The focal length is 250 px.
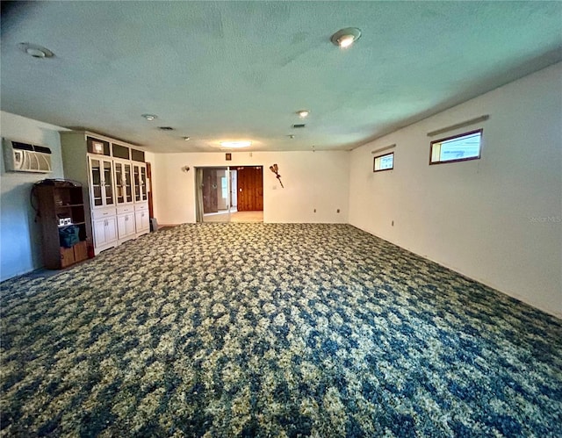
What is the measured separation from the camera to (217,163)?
8.27m

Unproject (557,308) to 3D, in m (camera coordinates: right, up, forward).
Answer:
(2.67, -0.87, 2.43)

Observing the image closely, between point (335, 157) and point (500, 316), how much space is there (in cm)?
647

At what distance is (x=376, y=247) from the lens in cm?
515

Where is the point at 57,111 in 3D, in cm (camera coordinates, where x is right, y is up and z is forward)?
(-320, 154, 359)

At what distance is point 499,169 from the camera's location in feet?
9.86

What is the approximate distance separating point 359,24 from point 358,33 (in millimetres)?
103

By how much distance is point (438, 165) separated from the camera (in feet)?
13.3

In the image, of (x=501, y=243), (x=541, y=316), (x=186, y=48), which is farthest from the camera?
(x=501, y=243)

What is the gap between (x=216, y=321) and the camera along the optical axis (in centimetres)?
238

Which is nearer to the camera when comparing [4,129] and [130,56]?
[130,56]

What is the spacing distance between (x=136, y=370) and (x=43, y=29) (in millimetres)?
2467

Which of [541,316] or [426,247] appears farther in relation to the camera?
[426,247]

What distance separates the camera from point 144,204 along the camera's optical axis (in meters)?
6.71

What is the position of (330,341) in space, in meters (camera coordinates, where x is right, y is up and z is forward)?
(0.41, -1.01, 2.08)

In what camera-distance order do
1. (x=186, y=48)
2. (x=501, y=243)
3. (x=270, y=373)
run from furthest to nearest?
(x=501, y=243)
(x=186, y=48)
(x=270, y=373)

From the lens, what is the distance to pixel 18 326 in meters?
2.28

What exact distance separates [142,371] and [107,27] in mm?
2399

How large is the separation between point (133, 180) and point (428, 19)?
6.50 metres

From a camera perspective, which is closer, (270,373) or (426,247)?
(270,373)

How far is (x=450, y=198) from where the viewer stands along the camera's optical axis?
3.78 metres

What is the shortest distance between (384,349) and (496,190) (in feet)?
8.22

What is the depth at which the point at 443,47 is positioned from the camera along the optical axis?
2.05m
